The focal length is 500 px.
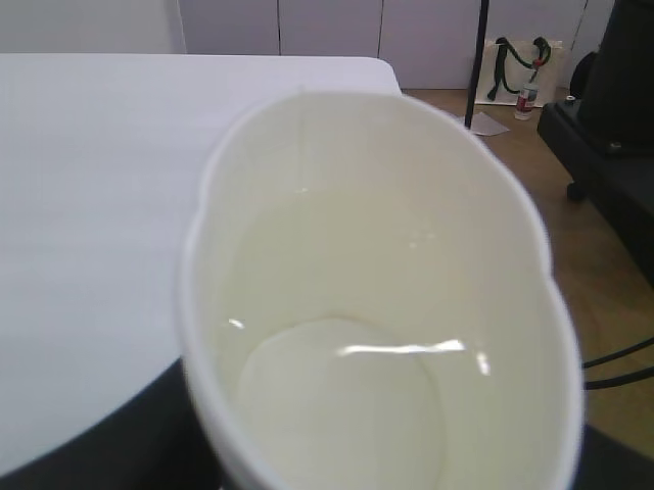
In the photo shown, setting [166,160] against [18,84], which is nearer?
[166,160]

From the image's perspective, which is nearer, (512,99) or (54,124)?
(54,124)

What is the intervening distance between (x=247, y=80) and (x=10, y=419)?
1.170ft

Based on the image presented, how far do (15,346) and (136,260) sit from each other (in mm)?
71

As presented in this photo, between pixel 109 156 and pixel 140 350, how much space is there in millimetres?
186

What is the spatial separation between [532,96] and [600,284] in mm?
957

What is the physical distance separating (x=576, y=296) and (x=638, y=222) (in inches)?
42.96

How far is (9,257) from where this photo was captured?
0.284m

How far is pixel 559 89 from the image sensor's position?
83.39 inches

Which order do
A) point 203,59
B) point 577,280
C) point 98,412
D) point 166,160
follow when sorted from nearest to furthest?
point 98,412
point 166,160
point 203,59
point 577,280

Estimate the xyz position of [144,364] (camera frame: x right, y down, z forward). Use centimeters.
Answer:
(-8.3, 6.2, 23.1)

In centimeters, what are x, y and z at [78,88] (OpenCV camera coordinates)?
(-22.4, -12.7, 45.8)

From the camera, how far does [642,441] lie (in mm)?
952

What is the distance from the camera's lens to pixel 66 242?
0.967 ft

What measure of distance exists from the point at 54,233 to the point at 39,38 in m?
0.898

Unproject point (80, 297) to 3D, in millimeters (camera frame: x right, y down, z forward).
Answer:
(-128, 36, 262)

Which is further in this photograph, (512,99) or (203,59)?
(512,99)

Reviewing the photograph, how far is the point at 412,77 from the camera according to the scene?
2.102 m

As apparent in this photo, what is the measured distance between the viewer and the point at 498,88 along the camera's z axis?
2.036 metres

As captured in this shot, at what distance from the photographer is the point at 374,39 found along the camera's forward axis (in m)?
1.985

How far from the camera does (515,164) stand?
67.91 inches

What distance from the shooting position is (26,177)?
34.6cm

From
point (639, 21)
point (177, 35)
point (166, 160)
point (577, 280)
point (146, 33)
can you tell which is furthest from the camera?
point (177, 35)
